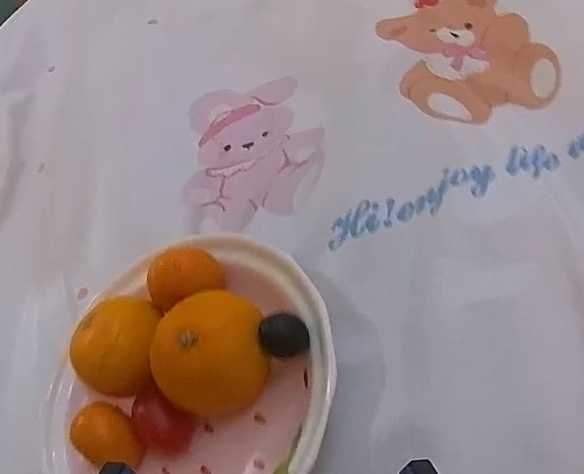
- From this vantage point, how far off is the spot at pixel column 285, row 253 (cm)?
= 28.4
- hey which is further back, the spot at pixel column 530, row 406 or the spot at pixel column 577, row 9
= spot at pixel column 577, row 9
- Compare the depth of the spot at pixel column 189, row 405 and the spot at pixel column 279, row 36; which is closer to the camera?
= spot at pixel column 189, row 405
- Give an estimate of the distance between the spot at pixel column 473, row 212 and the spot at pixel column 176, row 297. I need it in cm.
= 16.2
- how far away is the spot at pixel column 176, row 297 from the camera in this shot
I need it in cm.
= 26.7
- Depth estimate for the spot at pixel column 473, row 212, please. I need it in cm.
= 23.6
